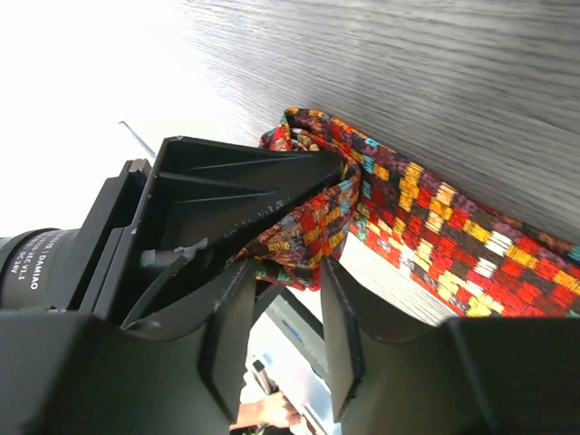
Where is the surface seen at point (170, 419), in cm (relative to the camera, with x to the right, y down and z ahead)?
(-2.1, 3.5, 6.1)

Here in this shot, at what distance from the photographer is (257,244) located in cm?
13.6

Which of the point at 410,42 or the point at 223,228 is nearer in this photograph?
the point at 410,42

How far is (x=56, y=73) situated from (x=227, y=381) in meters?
0.764

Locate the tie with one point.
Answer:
(308, 231)

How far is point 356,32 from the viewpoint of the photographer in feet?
0.411

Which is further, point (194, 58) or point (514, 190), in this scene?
point (194, 58)

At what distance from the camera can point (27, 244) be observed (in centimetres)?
14.6

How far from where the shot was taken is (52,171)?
740mm

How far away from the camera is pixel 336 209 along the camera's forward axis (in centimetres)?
14.9

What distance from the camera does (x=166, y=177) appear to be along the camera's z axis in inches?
5.71

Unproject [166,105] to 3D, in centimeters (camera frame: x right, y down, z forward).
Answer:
(-13.4, -11.9, 37.8)

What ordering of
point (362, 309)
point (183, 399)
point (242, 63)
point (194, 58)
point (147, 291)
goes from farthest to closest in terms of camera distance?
point (194, 58)
point (242, 63)
point (147, 291)
point (362, 309)
point (183, 399)

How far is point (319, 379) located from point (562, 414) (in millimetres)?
472

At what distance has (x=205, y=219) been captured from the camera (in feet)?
0.461

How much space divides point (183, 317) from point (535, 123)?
10.2cm

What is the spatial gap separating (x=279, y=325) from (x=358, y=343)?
42.5 cm

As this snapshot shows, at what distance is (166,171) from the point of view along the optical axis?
0.153 m
